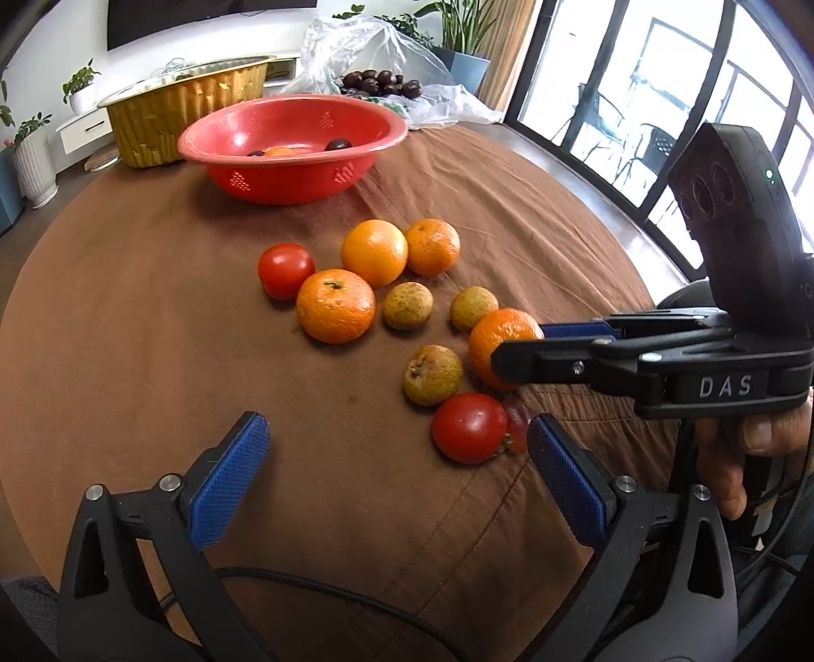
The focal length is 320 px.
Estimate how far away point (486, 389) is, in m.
0.157
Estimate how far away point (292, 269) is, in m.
0.155
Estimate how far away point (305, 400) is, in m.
0.139
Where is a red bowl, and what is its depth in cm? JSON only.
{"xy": [298, 122], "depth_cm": 27.6}
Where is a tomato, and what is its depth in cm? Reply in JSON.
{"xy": [470, 423], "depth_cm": 12.2}
